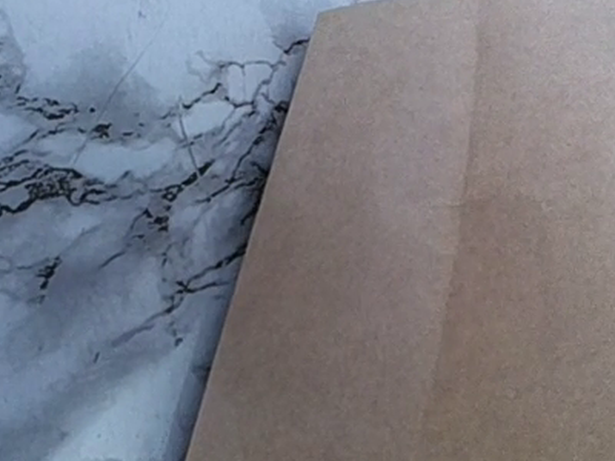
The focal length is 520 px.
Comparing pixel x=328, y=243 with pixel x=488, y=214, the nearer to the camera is pixel x=488, y=214.
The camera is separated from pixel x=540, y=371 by 8.5 cm.
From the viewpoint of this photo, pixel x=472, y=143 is 11.4 cm away.
